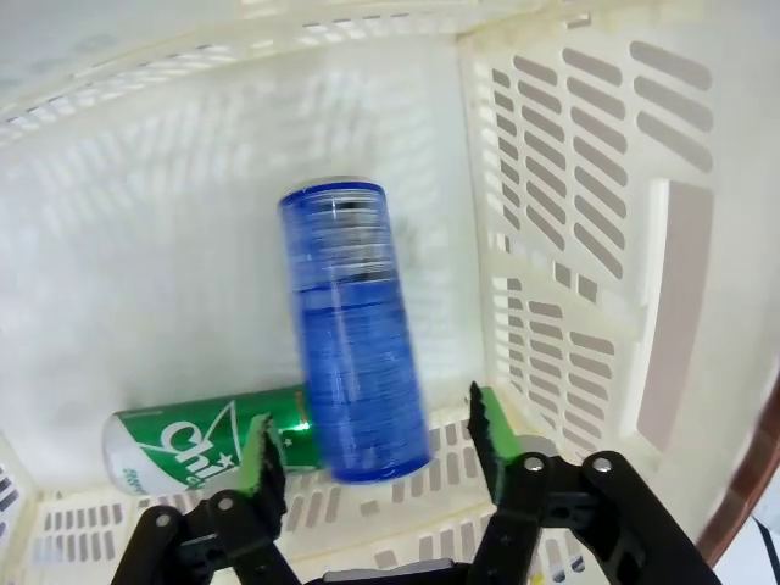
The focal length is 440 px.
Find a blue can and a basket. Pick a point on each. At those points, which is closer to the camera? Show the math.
Blue can: at (354, 329), depth ≈ 20.1 cm
Basket: at (569, 157), depth ≈ 16.0 cm
Depths: 16.0 < 20.1
Closer to the camera: basket
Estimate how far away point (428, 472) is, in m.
0.248
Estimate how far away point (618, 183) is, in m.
0.137
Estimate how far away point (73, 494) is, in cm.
24.6
